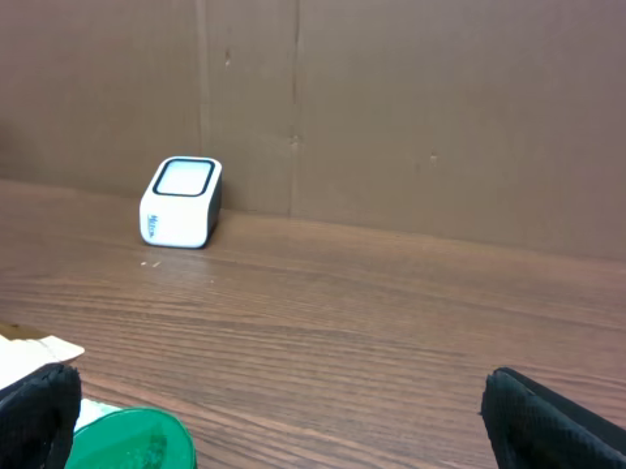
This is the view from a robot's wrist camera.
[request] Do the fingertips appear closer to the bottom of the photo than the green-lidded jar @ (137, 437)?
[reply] No.
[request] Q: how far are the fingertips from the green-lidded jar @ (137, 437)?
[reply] About 14 cm from the green-lidded jar @ (137, 437).
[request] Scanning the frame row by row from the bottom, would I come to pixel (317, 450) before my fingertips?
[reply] Yes.
